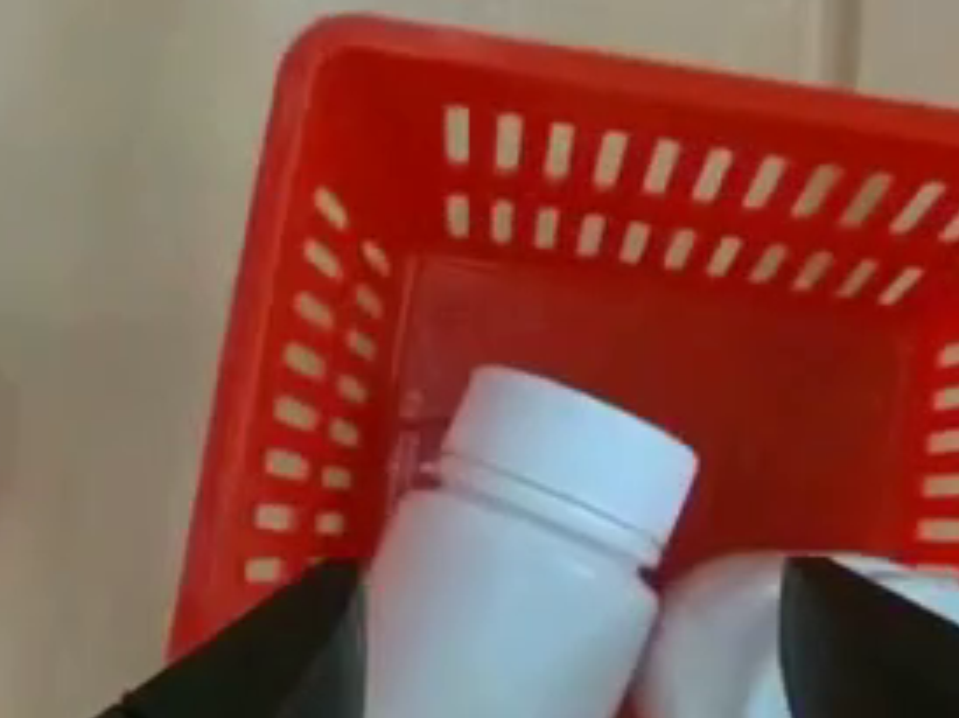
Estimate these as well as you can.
Q1. How long is the round white cap near (554, 436) at its longest point? Use cm.
A1. Around 3.2 cm

Q2. How wide must the gripper open to fit around the round white cap near (554, 436)? Use cm.
A2. Around 1.3 cm

Q3. In terms of distance to the camera, which is greater: the red basket or the bottle near (509, 600)?
A3. The red basket

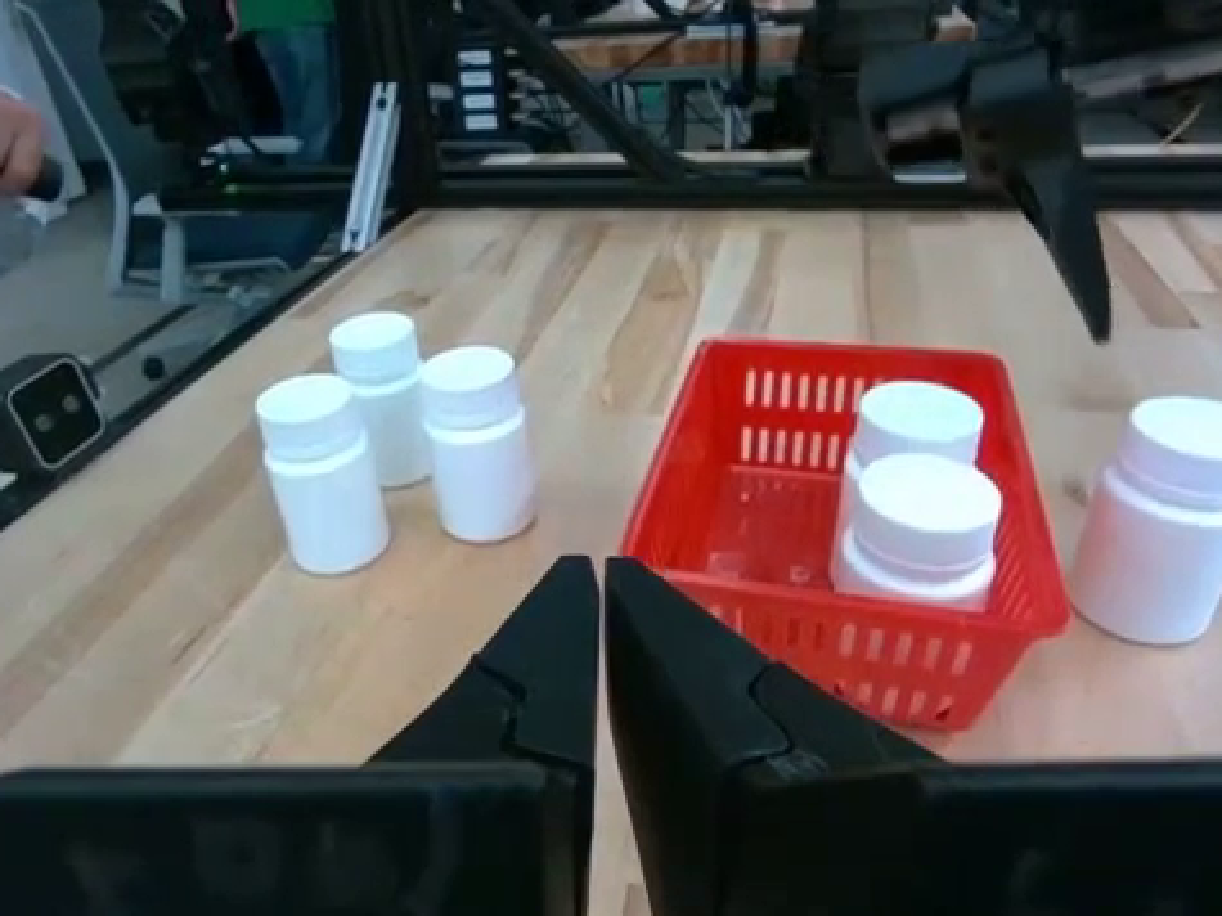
Q4. In terms of distance to the camera, which is greater: the red basket or the bottle near (1184, 477)?
A4. The red basket

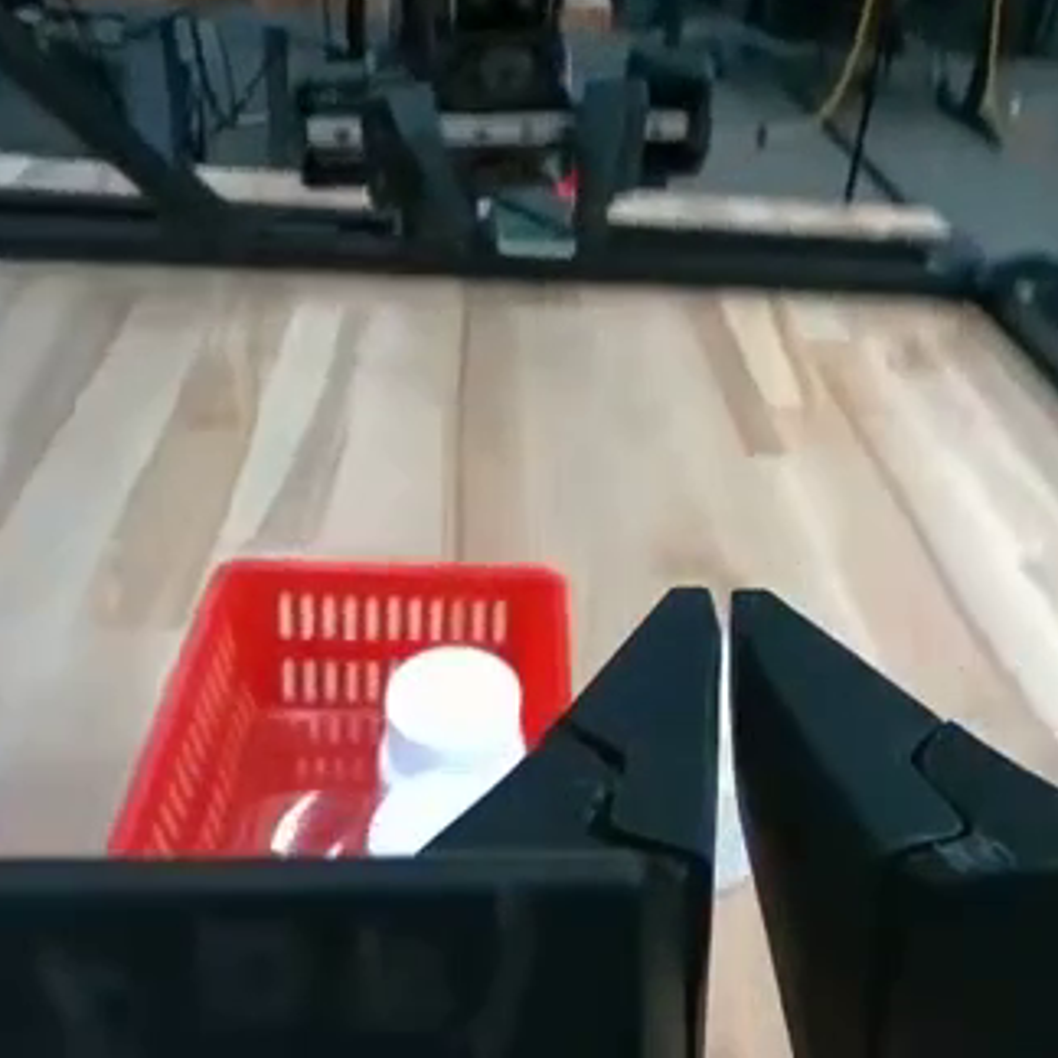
Q5. In terms of distance to the camera, which is greater: the red basket or the round white cap near (448, 703)?
A5. The red basket

